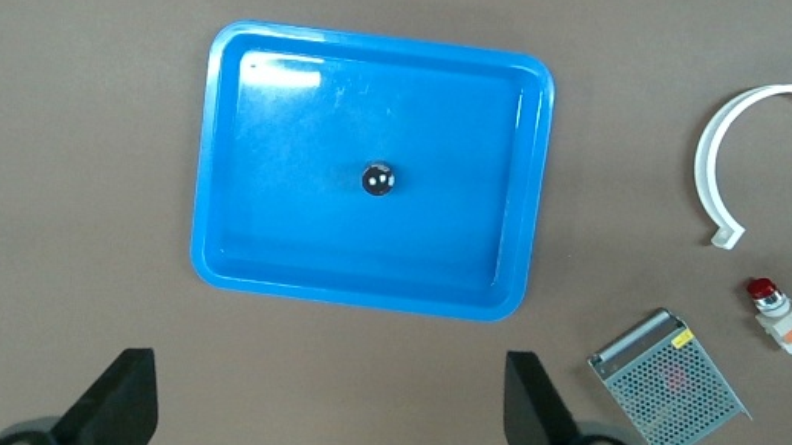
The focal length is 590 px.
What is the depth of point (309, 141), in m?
0.60
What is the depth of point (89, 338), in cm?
62.0
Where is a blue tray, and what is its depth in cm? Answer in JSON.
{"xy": [286, 222], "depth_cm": 60.8}
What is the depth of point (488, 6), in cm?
58.9
